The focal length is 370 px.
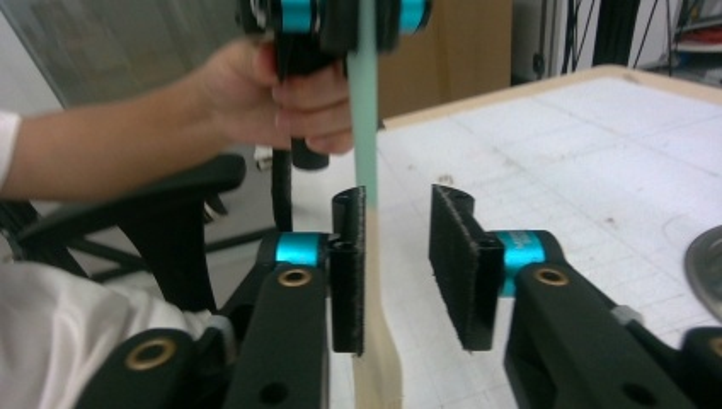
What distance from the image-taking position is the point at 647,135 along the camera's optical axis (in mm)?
400

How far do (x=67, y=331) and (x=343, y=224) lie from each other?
0.290 meters

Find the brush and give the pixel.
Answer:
(370, 218)

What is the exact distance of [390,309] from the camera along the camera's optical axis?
265 mm

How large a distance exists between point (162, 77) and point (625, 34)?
7.410 ft

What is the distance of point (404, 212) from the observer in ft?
1.194

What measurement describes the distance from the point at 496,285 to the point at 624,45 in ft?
5.126

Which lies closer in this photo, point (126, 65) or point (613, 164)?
point (613, 164)

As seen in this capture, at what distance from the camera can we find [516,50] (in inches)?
90.22

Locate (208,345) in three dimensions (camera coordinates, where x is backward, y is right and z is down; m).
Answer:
(-0.062, -0.025, 0.024)

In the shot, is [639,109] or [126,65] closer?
[639,109]

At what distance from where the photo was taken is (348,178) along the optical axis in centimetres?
44.7

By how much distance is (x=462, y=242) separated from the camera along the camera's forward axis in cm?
8.8

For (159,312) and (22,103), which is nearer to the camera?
(159,312)

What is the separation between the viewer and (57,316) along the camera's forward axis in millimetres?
279

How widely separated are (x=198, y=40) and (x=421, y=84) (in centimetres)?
130.9

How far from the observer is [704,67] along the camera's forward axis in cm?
222.8

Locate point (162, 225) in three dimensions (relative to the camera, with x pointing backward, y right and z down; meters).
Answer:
(-0.434, -0.233, 0.026)
